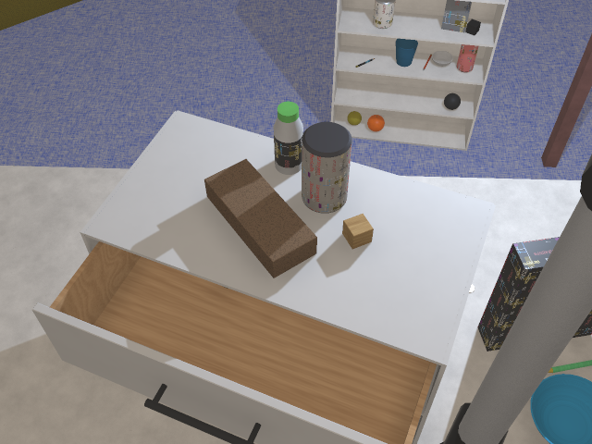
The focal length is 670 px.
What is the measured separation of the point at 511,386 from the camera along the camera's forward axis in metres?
0.83

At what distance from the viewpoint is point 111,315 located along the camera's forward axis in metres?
1.02

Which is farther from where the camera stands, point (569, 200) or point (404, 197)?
point (569, 200)

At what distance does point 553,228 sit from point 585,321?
0.938ft

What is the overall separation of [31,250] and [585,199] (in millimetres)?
1256

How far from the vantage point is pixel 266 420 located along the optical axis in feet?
2.68

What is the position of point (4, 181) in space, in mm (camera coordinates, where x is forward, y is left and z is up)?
(1620, 714, 99)

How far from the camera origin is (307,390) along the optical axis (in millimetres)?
944

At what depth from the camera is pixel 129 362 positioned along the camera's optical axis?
863 millimetres

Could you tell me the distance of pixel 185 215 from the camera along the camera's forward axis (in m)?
0.95

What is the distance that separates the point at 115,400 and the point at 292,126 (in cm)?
67.4

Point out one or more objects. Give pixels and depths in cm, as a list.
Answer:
- pen (576, 365): 130.1 cm
- can (326, 166): 87.2 cm
- cube (357, 231): 89.3 cm
- box (261, 217): 89.7 cm

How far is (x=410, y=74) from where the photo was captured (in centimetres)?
259.0

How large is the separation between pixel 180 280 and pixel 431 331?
1.384 ft

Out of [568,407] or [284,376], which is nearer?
[284,376]

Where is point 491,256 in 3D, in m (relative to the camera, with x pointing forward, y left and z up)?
(1.476, -0.431, -0.076)

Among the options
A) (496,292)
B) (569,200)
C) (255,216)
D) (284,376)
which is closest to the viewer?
(255,216)

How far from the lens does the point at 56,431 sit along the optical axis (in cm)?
123.0
